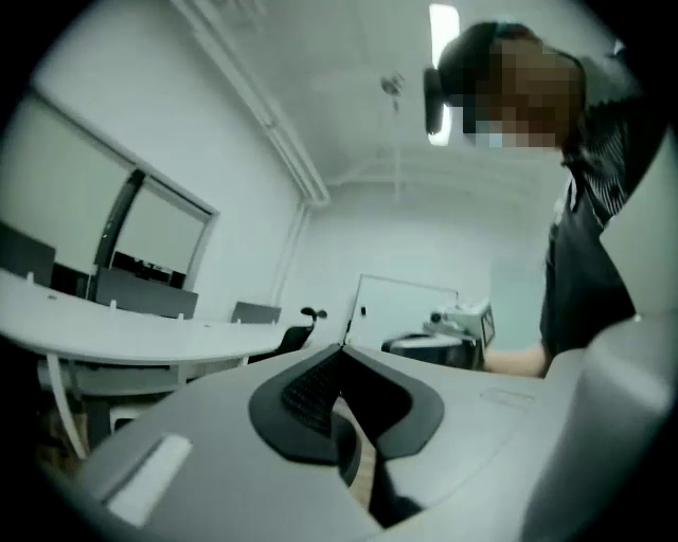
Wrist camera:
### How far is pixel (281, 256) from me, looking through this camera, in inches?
90.8 inches

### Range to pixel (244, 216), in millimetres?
1590 millimetres

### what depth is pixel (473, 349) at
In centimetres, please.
15.6 centimetres

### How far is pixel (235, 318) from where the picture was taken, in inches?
60.4 inches

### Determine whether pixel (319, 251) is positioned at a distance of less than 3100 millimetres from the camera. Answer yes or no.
yes

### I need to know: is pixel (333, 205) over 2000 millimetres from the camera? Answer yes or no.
yes

